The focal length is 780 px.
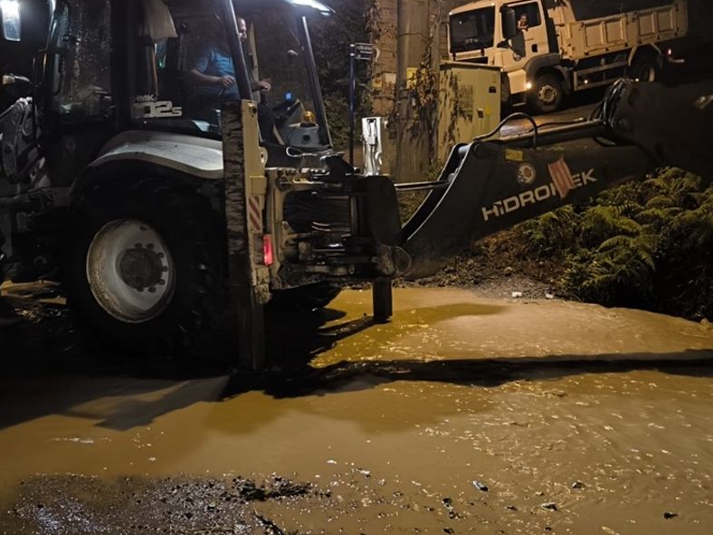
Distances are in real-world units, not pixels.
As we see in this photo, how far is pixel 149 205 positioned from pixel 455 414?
8.77 ft

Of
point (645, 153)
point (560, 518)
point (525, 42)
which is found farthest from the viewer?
point (525, 42)

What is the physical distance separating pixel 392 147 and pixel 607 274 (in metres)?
4.70

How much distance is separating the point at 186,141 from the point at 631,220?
4557 millimetres

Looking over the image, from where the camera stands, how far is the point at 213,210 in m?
5.76

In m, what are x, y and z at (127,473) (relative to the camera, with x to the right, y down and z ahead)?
(-1.16, 1.04, 4.03)

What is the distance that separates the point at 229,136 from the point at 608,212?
4617 mm

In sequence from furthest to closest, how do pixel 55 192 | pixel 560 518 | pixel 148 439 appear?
pixel 55 192, pixel 148 439, pixel 560 518

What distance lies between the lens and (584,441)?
427cm

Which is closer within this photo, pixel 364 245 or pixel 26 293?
pixel 364 245

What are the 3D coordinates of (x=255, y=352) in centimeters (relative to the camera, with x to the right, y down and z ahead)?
(-71, 60, 558)

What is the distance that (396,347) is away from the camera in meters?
6.35

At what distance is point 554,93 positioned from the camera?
17.2 m

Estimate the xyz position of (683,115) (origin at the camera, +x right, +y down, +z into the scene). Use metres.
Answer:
(2.32, -1.08, 5.44)

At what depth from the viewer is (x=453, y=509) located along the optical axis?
352 centimetres

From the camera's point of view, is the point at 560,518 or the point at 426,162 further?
the point at 426,162

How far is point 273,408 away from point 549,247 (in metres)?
4.69

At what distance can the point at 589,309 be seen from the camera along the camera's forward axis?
7.58 meters

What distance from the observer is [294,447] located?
430 cm

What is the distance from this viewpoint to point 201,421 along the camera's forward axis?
15.6ft

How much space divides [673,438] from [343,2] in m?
14.9

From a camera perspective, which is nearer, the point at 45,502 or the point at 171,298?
the point at 45,502

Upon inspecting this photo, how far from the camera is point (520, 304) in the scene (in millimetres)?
7884
